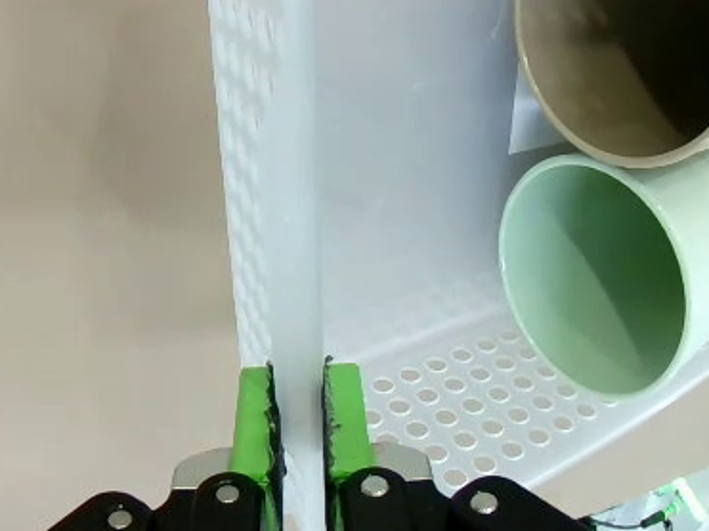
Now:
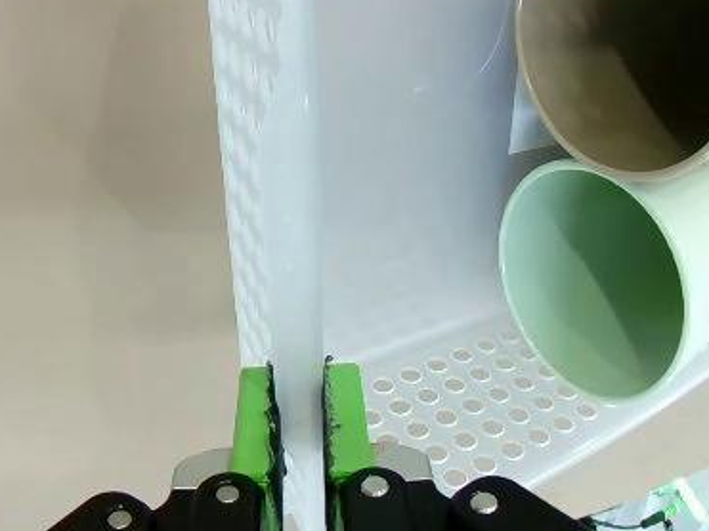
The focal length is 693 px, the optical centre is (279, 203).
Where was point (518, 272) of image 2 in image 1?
[519, 274]
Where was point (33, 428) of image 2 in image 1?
[33, 430]
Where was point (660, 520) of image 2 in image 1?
[659, 520]
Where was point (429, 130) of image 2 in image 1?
[429, 132]
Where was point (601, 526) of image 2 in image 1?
[600, 526]
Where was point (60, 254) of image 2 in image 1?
[59, 256]
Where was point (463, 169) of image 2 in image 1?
[463, 170]
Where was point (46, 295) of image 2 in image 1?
[46, 296]
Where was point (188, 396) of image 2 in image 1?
[188, 397]
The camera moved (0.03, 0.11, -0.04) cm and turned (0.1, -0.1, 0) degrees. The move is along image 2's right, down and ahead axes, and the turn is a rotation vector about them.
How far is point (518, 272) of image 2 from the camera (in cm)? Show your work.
Match in image 1: (519, 274)
Lens distortion: too large to triangulate
Depth ≈ 23.5 cm
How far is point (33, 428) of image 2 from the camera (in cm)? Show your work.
Match in image 1: (33, 430)
Lens distortion: too large to triangulate
Depth ≈ 28.8 cm
